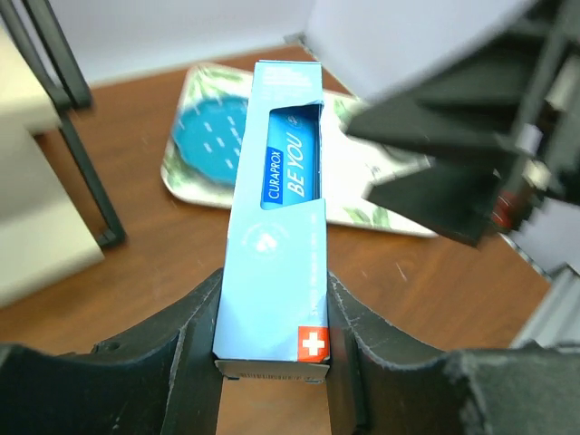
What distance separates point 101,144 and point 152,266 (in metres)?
0.212

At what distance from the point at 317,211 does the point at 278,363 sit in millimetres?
60

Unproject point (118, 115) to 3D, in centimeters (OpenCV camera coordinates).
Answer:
(-27.5, -16.2, 54.3)

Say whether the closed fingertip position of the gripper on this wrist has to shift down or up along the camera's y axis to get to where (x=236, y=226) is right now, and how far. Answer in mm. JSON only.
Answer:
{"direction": "up", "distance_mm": 22}

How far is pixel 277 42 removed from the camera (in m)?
0.810

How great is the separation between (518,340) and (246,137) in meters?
0.533

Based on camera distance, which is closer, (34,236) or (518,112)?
(518,112)

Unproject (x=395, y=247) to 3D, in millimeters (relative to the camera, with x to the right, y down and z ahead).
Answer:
(153, 42, 543)

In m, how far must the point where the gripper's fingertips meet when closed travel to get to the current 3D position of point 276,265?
0.023

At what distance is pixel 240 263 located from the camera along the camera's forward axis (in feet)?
0.416

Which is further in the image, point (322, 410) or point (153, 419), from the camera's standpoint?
point (322, 410)

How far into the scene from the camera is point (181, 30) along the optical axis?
0.638m

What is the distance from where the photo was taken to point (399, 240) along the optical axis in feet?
1.815

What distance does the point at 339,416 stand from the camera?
83 mm

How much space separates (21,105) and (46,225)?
21.2 cm

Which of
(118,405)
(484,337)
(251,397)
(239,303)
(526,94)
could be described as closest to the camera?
(118,405)

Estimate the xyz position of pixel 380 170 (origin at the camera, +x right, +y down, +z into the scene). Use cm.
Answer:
(14.8, -8.7, 62.1)

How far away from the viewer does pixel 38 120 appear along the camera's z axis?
23.8 centimetres

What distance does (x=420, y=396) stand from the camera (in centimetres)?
4.1

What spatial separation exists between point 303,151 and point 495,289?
50.9 cm

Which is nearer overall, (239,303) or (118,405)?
(118,405)

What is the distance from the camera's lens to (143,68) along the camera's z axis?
62.9cm

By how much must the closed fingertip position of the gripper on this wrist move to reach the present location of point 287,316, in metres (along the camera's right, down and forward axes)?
(0.006, 0.007, -0.032)

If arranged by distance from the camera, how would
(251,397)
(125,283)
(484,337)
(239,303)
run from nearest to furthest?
(239,303) < (251,397) < (125,283) < (484,337)

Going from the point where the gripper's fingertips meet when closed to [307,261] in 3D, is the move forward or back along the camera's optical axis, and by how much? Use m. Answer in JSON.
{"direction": "back", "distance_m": 0.020}

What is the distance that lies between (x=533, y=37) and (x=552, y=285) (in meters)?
0.588

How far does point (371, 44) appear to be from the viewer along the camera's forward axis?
727mm
